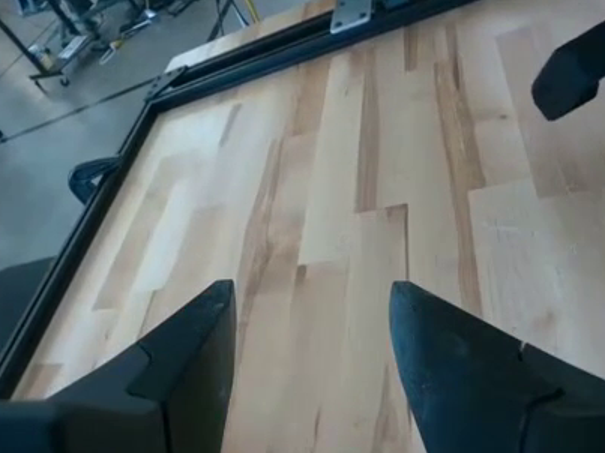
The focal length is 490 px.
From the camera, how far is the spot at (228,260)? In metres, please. Somewhere near 0.421 m.
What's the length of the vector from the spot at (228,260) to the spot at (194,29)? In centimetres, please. Approximately 342.2 cm.
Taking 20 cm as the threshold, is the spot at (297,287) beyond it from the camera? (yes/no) Yes.
